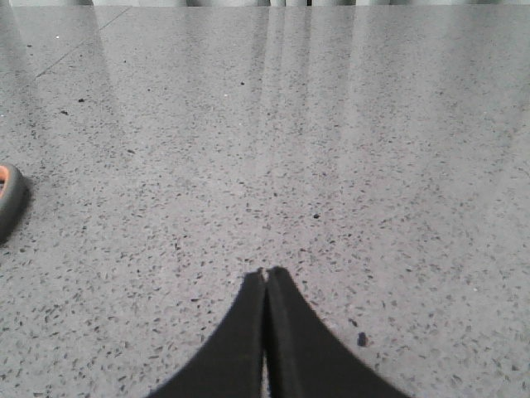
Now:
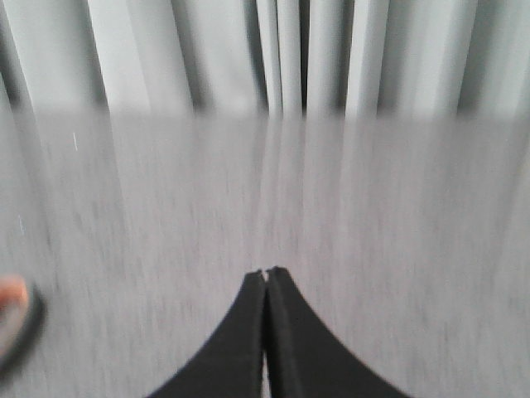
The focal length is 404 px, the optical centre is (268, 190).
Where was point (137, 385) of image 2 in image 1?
[135, 265]
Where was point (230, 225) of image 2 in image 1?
[229, 115]
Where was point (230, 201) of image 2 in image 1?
[228, 90]
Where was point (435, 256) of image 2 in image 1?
[451, 139]
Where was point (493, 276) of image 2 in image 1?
[513, 156]
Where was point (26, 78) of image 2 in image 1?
out of view
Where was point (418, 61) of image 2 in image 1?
out of view
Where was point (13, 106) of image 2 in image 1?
out of view
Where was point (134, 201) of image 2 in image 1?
[124, 93]
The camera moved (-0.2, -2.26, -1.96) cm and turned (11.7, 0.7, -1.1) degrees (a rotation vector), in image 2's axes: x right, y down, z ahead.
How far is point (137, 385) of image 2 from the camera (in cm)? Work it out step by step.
Match in image 1: (135, 265)
Lens distortion: small
Corrected for the turn = (135, 265) rotated by (-11.7, -0.7, 1.1) degrees = (119, 353)
Disparity in y = 353 − 385 = -32 px
Pixels from centre = 353 − 190 = 163 px
Depth = (focal length × move down − pixels from centre × move ahead) / disparity = (404 × (-2.26) − 163 × (-1.96)) / (-32) = (-913.04 − (-319.48)) / (-32) = -593.56 / (-32) = 18.5 cm
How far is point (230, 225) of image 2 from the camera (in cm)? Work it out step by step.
Match in image 1: (229, 115)
Lens distortion: small
Corrected for the turn = (229, 115) rotated by (-11.7, -0.7, 1.1) degrees = (225, 198)
Disparity in y = 198 − 225 = -27 px
Pixels from centre = 198 − 190 = 8 px
Depth = (focal length × move down − pixels from centre × move ahead) / disparity = (404 × (-2.26) − 8 × (-1.96)) / (-27) = (-913.04 − (-15.68)) / (-27) = -897.36 / (-27) = 33.2 cm
